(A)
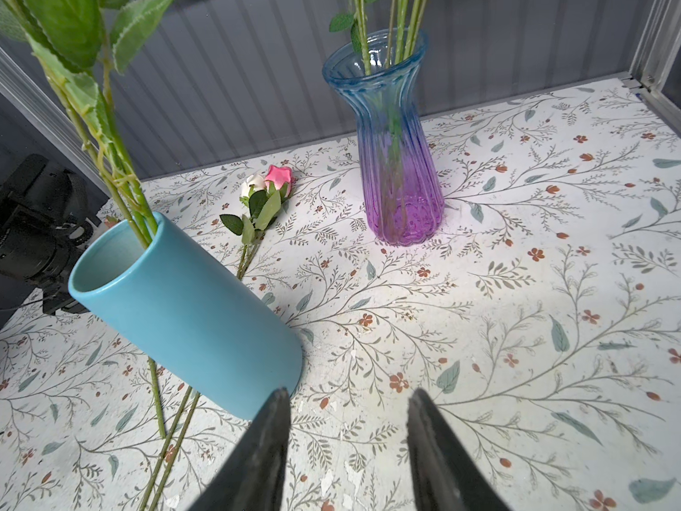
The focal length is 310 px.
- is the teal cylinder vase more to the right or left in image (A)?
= left
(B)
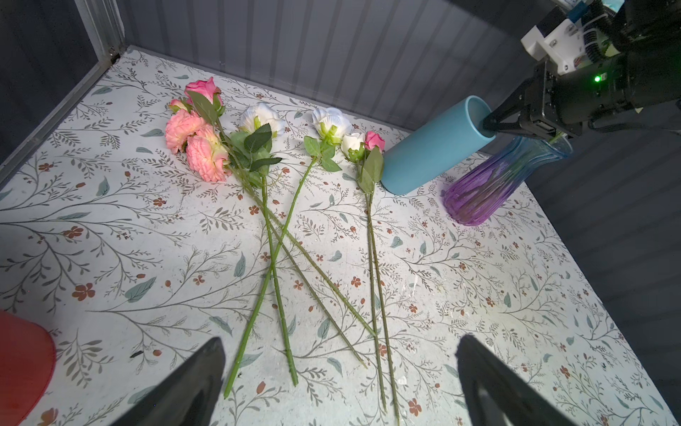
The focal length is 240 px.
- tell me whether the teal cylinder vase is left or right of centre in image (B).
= right
